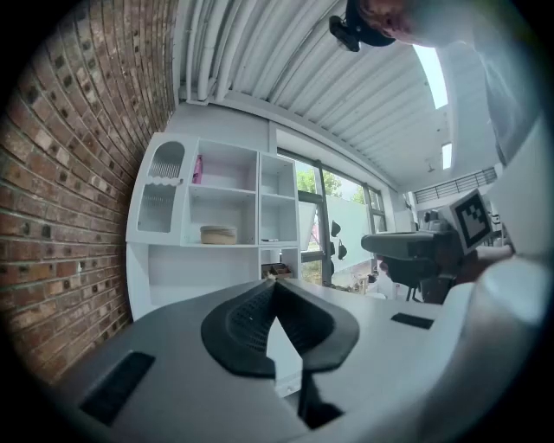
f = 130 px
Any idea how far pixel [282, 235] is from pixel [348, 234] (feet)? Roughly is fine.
6 feet
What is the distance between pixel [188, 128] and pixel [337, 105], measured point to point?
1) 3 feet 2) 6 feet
2
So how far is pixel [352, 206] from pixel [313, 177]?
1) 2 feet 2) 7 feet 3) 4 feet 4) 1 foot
3
